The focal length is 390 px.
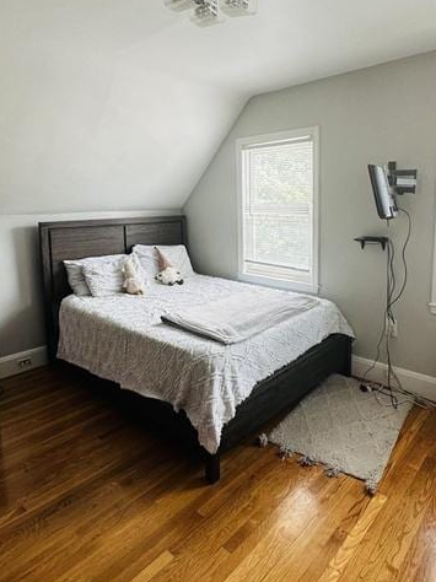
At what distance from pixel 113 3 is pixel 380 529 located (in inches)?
108

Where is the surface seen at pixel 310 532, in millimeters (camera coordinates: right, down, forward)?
(423, 1053, 1856)

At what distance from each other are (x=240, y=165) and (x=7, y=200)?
2033 millimetres

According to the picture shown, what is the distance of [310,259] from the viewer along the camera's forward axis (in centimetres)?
337

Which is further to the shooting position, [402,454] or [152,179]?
[152,179]

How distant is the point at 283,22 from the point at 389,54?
934 millimetres

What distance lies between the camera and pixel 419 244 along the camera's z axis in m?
2.66

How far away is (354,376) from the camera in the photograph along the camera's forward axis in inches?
126

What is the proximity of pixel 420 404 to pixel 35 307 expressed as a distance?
3.23 metres

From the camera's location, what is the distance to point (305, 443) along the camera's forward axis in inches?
95.6

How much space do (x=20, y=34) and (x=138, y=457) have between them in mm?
2402

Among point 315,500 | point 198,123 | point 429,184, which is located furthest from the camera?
point 198,123

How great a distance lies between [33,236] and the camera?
139 inches

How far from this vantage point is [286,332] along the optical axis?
2.55 meters

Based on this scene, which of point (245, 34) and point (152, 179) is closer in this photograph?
point (245, 34)

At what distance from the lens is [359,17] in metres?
1.93

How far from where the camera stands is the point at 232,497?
2074mm

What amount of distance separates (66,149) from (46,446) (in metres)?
2.06

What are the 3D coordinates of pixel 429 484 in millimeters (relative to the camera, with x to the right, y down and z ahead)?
(1104, 982, 2073)

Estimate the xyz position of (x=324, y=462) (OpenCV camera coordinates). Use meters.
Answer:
(0.61, 0.93, 2.27)

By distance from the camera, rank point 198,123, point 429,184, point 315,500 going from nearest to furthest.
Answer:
point 315,500
point 429,184
point 198,123

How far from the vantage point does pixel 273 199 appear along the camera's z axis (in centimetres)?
359

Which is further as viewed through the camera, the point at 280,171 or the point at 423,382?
the point at 280,171
